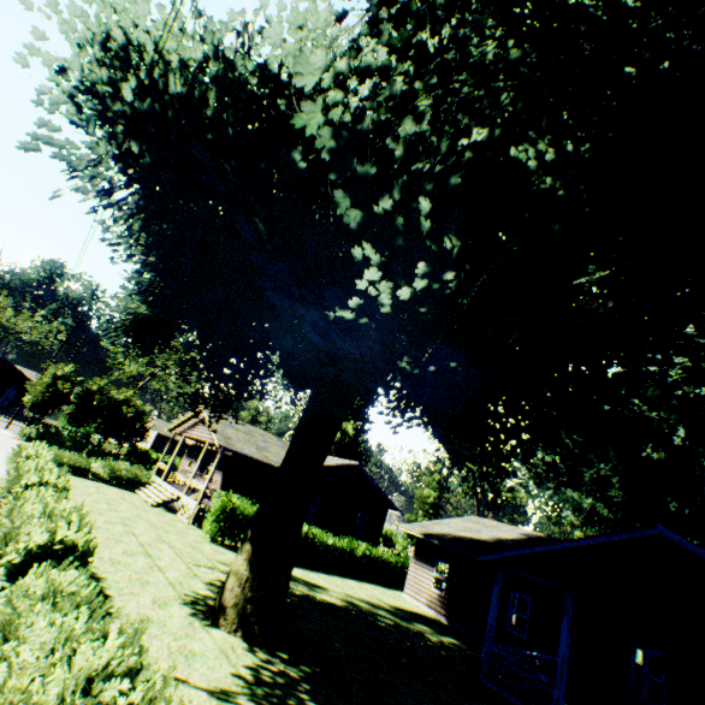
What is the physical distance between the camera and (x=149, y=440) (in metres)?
67.7

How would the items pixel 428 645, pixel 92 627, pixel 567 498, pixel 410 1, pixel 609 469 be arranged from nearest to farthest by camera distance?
pixel 92 627 < pixel 410 1 < pixel 428 645 < pixel 609 469 < pixel 567 498

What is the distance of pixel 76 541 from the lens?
8.74 meters

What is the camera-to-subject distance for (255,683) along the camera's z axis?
311 inches

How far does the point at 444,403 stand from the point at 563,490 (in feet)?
88.1

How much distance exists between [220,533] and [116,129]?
1894 centimetres

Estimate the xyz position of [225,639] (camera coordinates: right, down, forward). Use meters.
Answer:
(-3.04, 6.89, 9.39)

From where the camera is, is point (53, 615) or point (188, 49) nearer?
point (53, 615)

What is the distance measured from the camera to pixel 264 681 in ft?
26.6

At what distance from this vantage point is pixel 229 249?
928 cm

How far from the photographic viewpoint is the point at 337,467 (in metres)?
28.5

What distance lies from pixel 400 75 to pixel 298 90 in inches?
190

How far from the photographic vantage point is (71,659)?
4.57 metres

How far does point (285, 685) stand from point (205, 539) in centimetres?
1280

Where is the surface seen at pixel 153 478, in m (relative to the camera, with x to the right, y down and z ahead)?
(-14.18, 8.94, 27.81)

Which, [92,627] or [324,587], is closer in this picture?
[92,627]

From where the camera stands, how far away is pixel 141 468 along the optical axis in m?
27.7

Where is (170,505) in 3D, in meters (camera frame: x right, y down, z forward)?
(-11.60, 9.75, 24.85)

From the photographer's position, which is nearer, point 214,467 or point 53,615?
point 53,615

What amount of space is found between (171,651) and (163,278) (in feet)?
30.6

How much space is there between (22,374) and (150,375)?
18.6 meters

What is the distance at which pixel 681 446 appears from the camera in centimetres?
579

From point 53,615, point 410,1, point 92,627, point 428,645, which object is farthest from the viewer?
point 428,645
